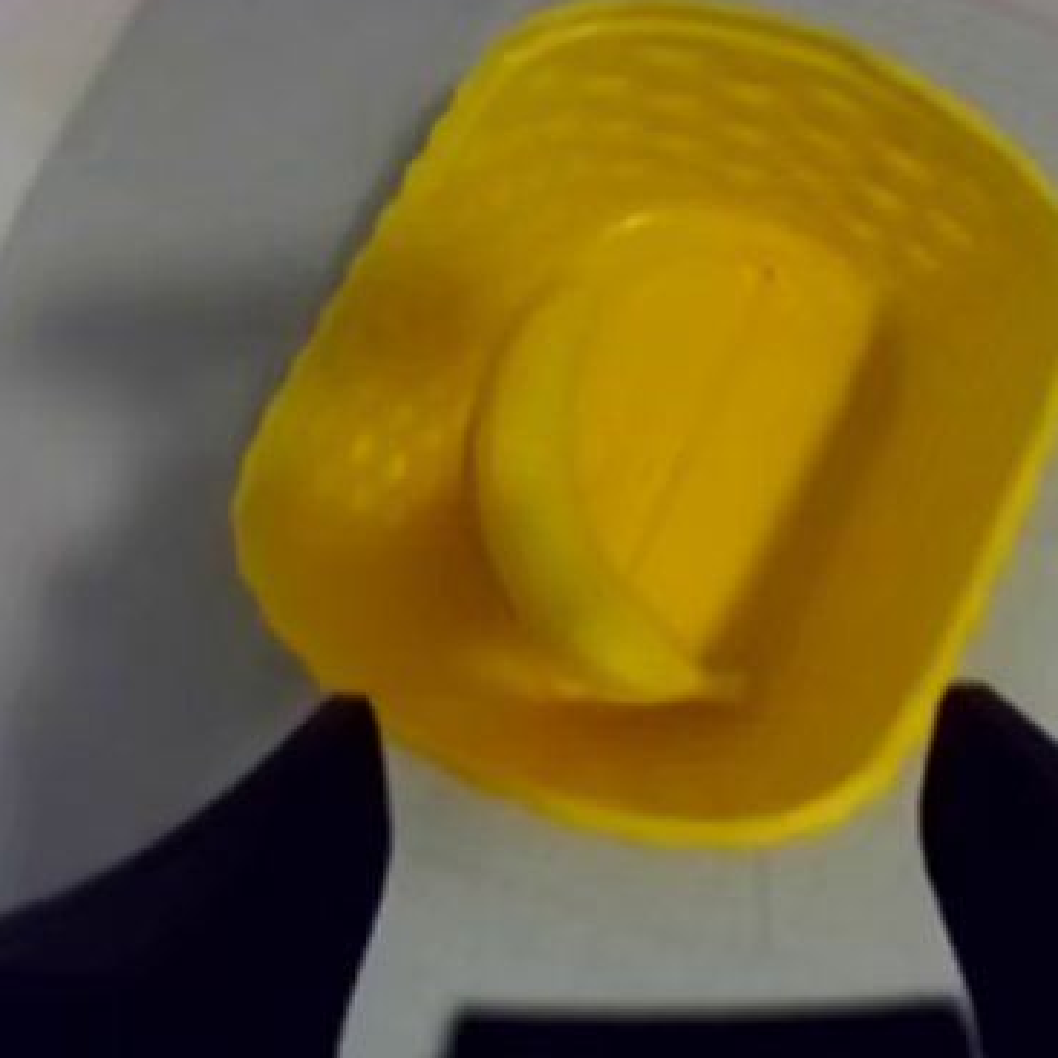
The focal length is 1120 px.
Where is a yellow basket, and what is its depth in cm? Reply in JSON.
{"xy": [652, 442], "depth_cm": 38.9}
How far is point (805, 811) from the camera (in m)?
0.268
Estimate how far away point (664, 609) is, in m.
0.385
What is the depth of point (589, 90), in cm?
32.8
